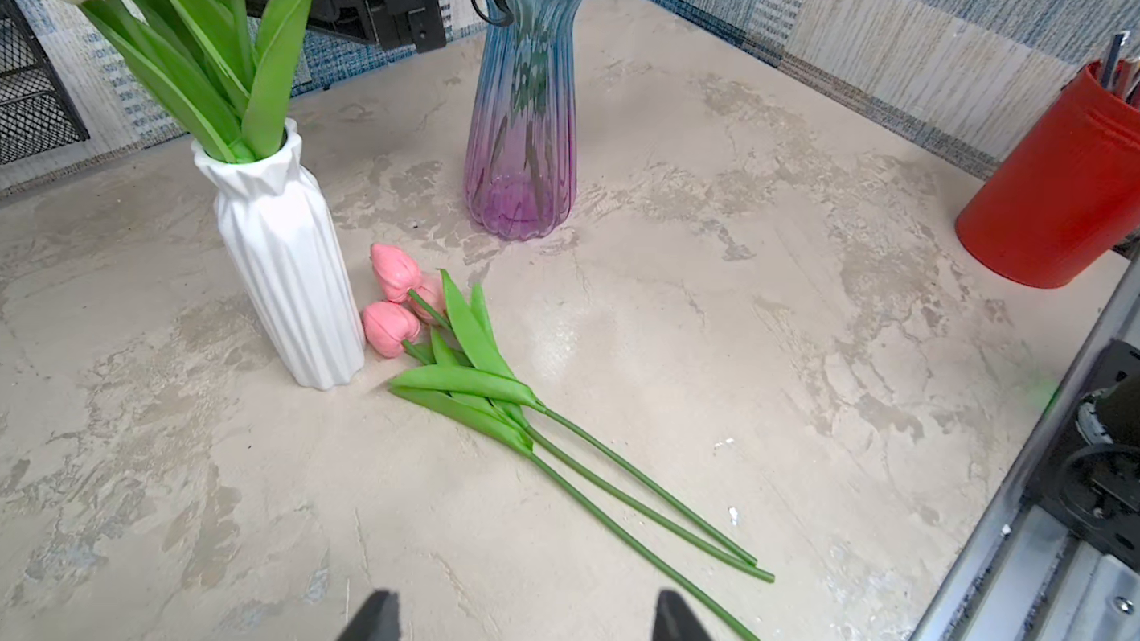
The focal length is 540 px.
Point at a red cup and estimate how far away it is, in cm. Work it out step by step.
Pixel: (1099, 164)
Endpoints: (1046, 111), (1137, 226)
Span in the image = sqrt((1137 - 1046)^2 + (226 - 111)^2) = 147 px
Actual span ≈ 11.6 cm
Distance = focal length * actual span / span in the image = 540 * 11.6 / 147 = 42.6 cm
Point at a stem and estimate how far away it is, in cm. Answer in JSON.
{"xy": [547, 470], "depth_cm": 36.7}
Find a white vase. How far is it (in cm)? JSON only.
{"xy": [274, 215], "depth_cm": 28.2}
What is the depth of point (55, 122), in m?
0.483
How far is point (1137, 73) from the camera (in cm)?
43.4
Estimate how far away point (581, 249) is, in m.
0.502
